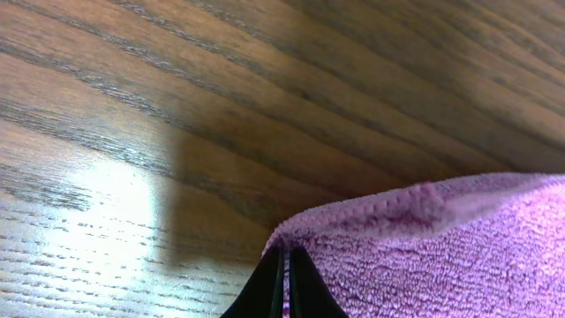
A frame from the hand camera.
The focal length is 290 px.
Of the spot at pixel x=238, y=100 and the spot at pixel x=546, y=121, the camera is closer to the spot at pixel x=238, y=100.
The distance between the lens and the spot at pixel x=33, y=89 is 74 millimetres.
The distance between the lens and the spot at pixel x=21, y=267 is 83 millimetres.
